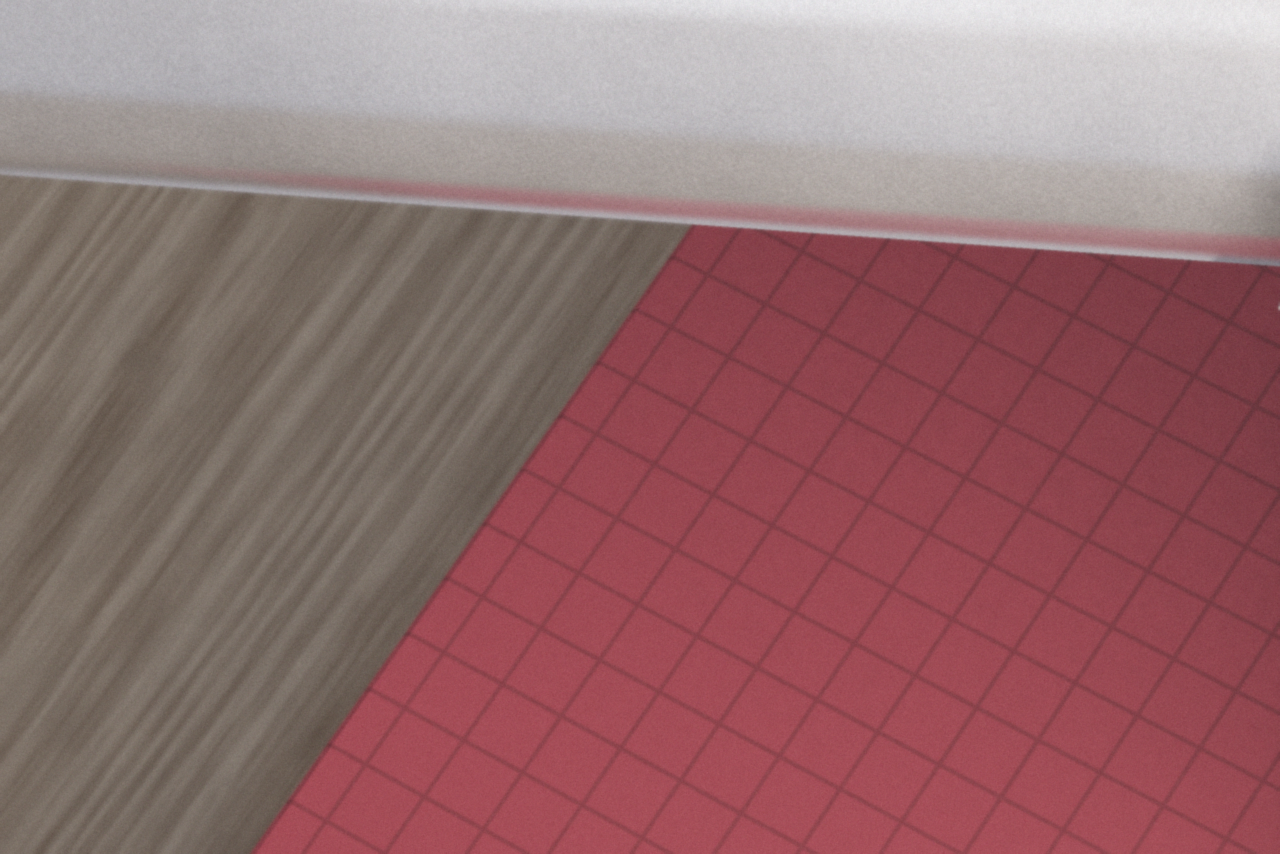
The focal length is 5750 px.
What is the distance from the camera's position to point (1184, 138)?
0.85 meters

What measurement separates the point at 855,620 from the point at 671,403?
7.3 cm

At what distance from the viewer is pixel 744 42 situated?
87.0 cm

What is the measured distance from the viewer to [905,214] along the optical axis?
886 millimetres

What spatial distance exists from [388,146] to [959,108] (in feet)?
0.32

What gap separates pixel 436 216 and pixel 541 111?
1444 millimetres

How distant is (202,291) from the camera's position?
7.631 ft

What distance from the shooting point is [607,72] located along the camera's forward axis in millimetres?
880

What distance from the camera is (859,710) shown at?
4.321 feet

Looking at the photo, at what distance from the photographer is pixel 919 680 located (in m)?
1.32

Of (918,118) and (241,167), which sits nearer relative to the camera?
(918,118)

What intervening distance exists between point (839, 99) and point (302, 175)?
99 millimetres

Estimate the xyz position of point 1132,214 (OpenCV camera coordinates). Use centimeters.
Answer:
(7.4, -3.2, 86.8)

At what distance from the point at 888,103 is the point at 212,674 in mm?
1401

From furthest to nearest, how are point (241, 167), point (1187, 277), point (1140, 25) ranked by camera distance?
point (1187, 277)
point (241, 167)
point (1140, 25)

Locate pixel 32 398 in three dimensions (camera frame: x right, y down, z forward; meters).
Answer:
(-0.244, -0.011, 2.312)

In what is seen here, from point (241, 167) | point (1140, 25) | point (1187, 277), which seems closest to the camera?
point (1140, 25)

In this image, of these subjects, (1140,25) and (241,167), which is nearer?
(1140,25)

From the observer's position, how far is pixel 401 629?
88.36 inches

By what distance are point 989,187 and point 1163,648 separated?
456mm

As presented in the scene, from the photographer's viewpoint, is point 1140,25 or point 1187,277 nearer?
point 1140,25

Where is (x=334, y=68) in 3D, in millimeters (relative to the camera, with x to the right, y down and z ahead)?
(-48, -56, 896)

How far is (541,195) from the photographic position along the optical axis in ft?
2.98
